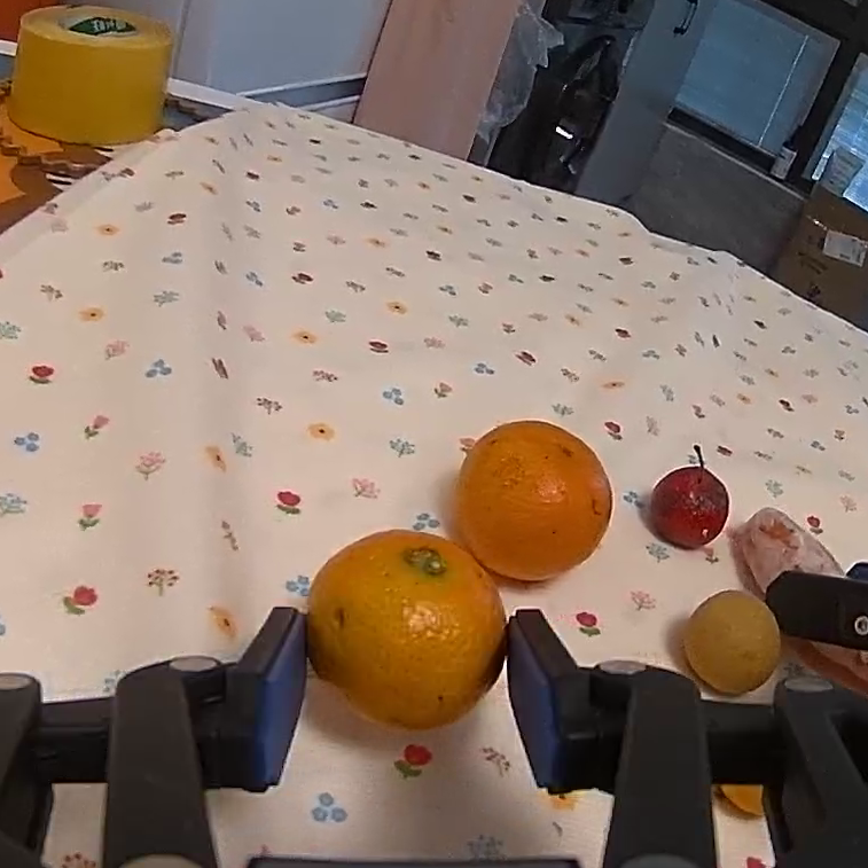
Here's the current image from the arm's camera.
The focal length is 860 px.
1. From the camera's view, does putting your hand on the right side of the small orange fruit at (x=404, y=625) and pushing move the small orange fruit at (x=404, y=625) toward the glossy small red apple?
No
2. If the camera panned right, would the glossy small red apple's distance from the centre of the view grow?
No
